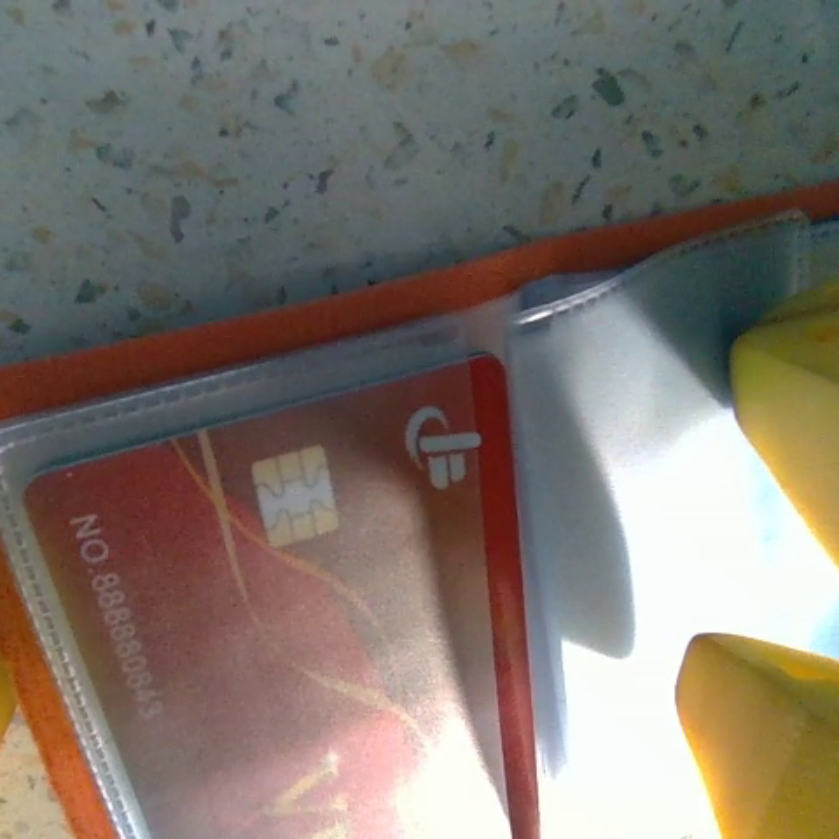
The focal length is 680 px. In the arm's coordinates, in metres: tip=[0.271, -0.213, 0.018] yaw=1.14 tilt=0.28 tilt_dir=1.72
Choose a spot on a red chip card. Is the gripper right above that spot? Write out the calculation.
Red chip card: pixel (287, 584)
Going straight down, the gripper lands at: (337, 668)
Gap right in the picture ≈ -0.007 m
Gap up in the picture ≈ 0.018 m
Picture right, in the arm's axes = (cos(yaw), sin(yaw)) = (cos(1.14), sin(1.14)) = (0.418, 0.909)
Picture up, in the arm's axes = (-sin(yaw), cos(yaw)) = (-0.909, 0.418)
Move = gap right · picture right + gap up · picture up = -0.007 · (0.418, 0.909) + 0.018 · (-0.909, 0.418) = (-0.019, 0.001) m
New position = tip + move = (0.271, -0.213) + (-0.019, 0.001) = (0.252, -0.212) m
Length of the move = √((-0.019)² + 0.001²) = 0.019 m
Lined up (within 0.02 m)? 0.019 < 0.02, so yes
